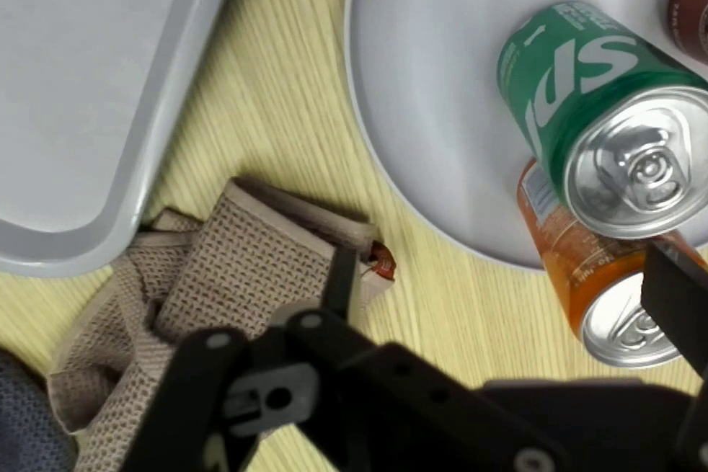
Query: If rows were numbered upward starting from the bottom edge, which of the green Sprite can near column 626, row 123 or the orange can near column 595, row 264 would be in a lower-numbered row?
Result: The orange can.
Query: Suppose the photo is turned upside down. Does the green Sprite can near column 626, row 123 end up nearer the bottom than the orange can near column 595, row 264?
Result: Yes.
